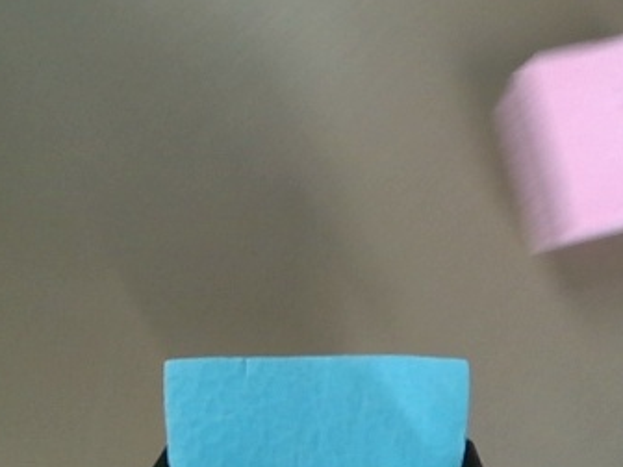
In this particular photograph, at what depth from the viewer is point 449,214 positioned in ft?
0.946

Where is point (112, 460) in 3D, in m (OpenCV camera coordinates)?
(-0.080, 0.092, 0.297)

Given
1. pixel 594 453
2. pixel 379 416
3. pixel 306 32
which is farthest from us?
pixel 306 32

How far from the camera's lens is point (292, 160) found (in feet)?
0.981

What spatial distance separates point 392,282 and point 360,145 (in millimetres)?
58

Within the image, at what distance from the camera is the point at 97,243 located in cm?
30.7

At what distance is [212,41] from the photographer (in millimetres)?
308

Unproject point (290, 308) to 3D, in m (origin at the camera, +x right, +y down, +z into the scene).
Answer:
(-0.008, 0.030, 0.294)

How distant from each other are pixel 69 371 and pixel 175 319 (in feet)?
0.160

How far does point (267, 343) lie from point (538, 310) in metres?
0.109

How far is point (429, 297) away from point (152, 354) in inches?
4.52

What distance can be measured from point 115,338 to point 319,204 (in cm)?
10.0

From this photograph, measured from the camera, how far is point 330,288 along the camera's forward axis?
11.50 inches

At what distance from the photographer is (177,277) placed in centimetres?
30.1

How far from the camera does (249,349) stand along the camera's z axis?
29.4cm

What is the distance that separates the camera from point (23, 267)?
12.20 inches

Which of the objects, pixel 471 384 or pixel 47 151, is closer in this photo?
pixel 471 384

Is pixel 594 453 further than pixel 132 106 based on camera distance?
No

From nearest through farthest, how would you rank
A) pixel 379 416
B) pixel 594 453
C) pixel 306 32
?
pixel 379 416
pixel 594 453
pixel 306 32

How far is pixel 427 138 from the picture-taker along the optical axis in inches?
11.51

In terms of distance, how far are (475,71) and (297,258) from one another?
0.106 m

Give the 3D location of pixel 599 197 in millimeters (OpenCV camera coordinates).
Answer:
(92, -12, 224)
